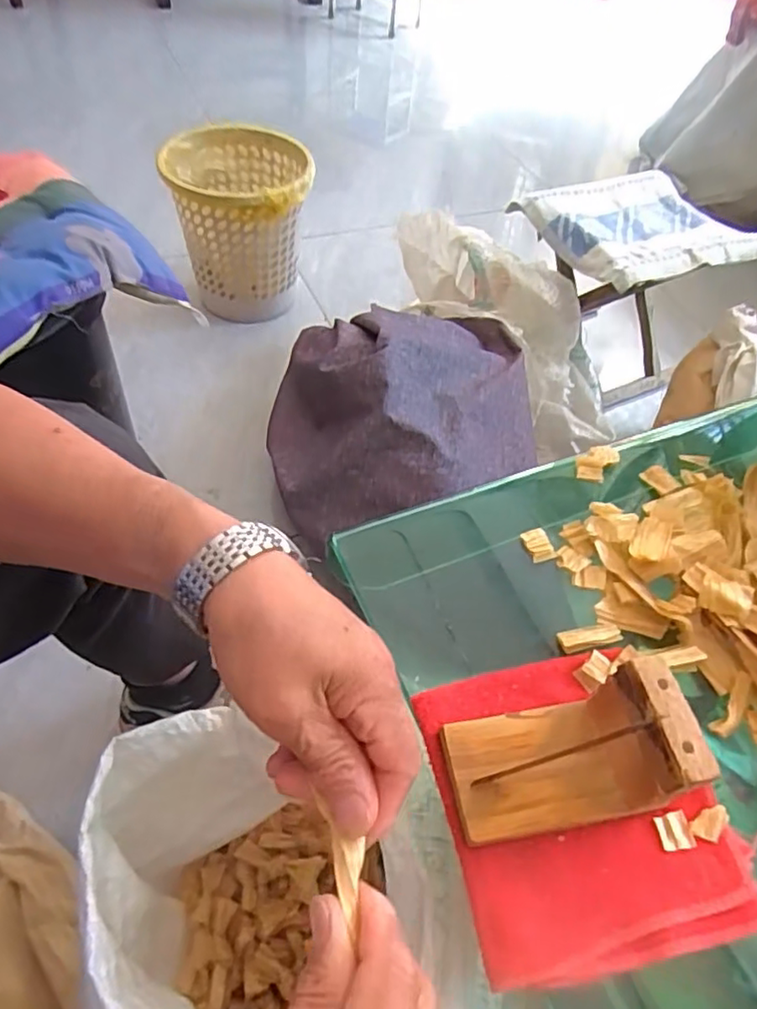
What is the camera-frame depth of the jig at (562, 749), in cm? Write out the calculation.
Edge pixels: (454, 803), (692, 713)
True size across the line of sight ≈ 12.8 cm
Size in pixels = sqrt((692 - 454)^2 + (803 - 713)^2) = 254 px
Focal length ≈ 620 px
Distance = focal length * true size / size in pixels = 620 * 12.8 / 254 = 31.2 cm
